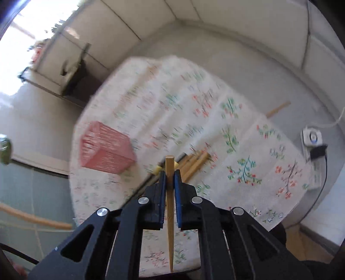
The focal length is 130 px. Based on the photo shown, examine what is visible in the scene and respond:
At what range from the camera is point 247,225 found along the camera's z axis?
5.3 centimetres

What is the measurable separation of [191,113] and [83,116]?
19.60 inches

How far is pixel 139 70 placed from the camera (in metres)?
0.38

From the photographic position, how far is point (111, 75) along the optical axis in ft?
3.50

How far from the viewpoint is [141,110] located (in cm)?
31.8

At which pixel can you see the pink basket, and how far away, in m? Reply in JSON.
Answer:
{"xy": [106, 148], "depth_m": 0.210}

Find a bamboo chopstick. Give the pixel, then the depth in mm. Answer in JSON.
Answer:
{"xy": [170, 194], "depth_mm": 116}

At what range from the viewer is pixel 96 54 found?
2.712 ft

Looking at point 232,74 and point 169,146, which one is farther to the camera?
point 232,74

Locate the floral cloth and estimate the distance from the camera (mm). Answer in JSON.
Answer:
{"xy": [248, 137], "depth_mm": 183}

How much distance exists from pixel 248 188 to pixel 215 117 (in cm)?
13.1

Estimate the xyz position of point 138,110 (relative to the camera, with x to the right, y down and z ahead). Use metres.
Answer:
(-0.082, -0.081, 0.324)

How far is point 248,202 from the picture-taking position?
15.5cm

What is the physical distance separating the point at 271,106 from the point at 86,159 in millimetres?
603

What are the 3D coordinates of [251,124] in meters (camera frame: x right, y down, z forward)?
(0.131, -0.031, 0.186)

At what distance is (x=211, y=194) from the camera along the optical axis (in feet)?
0.61

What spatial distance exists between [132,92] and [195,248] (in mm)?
401

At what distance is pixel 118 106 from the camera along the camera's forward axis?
0.36 m

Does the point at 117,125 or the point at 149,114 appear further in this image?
the point at 117,125

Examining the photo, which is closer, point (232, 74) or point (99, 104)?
point (99, 104)
